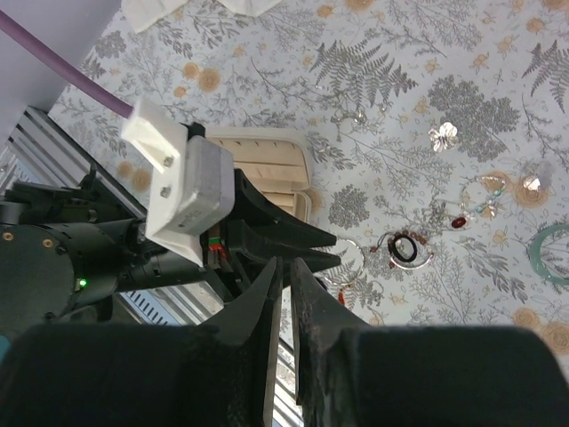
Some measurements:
[INFO] more distant: point column 176, row 117 or point column 219, row 149: point column 176, row 117
[INFO] 3D distance between point column 176, row 117 and point column 245, row 95 (mm): 126
[INFO] closer to viewer point column 488, row 83 vs point column 245, row 95: point column 488, row 83
[INFO] depth at point column 348, row 302 (mm): 488
[INFO] camera-nearest of point column 19, row 120 and point column 161, row 182: point column 161, row 182
[INFO] point column 348, row 302–point column 488, row 83 distance (mm): 352
